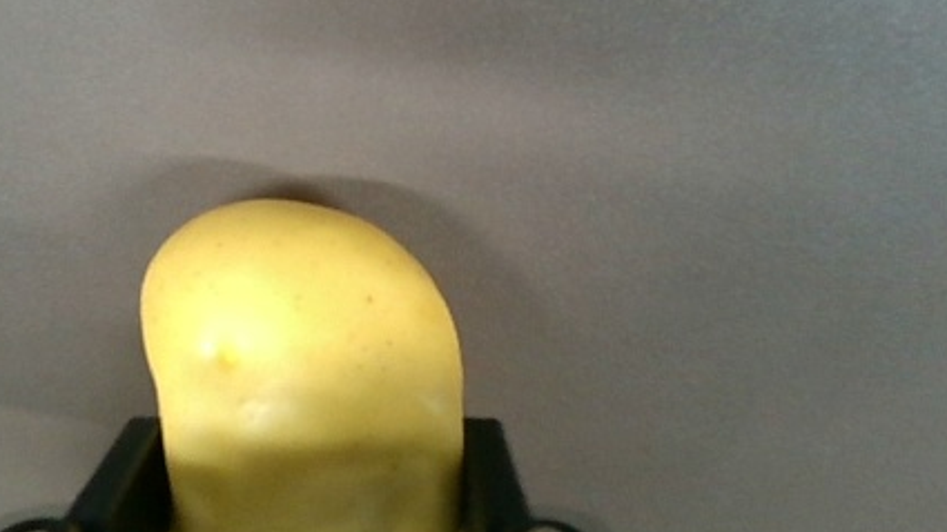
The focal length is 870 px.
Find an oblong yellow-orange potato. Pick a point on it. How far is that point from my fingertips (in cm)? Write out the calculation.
Where the fingertips would meet: pixel (313, 500), depth ~ 16.4 cm
Oblong yellow-orange potato: pixel (304, 457), depth ~ 13.4 cm
Forward = object depth - fingertip depth = 13.4 - 16.4 = -3.0 cm
Right of the fingertips ~ 0.0 cm
Down from the fingertips ~ -1.8 cm
Total distance = sqrt(forward**2 + right**2 + down**2) = sqrt((-3.0)**2 + 0.0**2 + (-1.8)**2) = 3.5 cm
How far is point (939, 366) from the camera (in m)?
0.175
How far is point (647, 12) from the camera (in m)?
0.150
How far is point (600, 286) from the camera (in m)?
0.170
